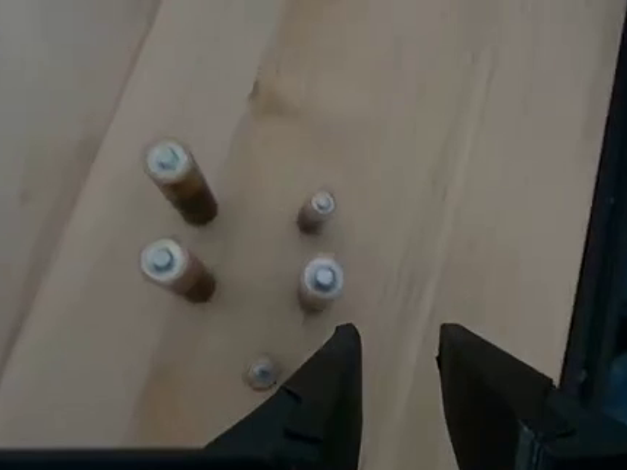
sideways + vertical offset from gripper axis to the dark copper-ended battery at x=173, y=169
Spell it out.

Six centimetres to the left and four centimetres up.

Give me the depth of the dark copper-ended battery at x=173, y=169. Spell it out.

Thirteen centimetres.

